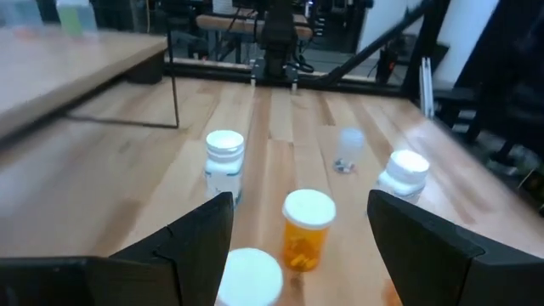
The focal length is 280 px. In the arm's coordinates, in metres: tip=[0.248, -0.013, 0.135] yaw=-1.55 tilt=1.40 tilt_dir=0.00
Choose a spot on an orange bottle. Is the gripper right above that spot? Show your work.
Orange bottle: at (306, 228)
Where the gripper would land: below the picture
Gap right in the picture: about 0.027 m
Gap up in the picture: about 0.077 m
Picture right, in the arm's axes = (cos(yaw), sin(yaw)) = (cos(-1.55), sin(-1.55)) = (0.021, -1.000)
Picture up, in the arm's axes = (-sin(yaw), cos(yaw)) = (1.000, 0.021)
Move = gap right * picture right + gap up * picture up = 0.027 * (0.021, -1.000) + 0.077 * (1.000, 0.021) = (0.078, -0.025) m
New position = tip + move = (0.248, -0.013) + (0.078, -0.025) = (0.326, -0.038) m
Length of the move = sqrt(0.078^2 + (-0.025)^2) = 0.082 m
Lined up (within 0.02 m)? 0.082 >= 0.02, so no
